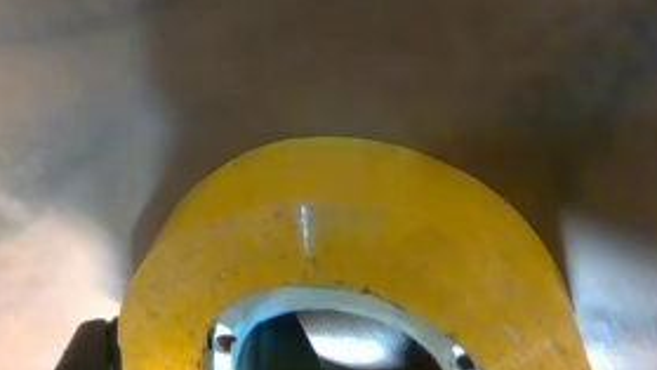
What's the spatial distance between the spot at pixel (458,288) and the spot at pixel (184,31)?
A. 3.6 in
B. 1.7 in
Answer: B
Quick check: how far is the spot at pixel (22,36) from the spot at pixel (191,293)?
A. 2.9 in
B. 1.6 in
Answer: B
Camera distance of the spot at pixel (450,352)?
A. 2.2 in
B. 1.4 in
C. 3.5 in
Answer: C
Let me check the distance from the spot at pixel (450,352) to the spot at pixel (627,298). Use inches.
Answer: 1.0 in
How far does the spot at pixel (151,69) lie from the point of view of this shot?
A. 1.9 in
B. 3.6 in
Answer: B
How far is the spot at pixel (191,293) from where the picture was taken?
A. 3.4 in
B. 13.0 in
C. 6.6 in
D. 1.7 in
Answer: A
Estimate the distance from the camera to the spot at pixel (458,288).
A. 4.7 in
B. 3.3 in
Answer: B
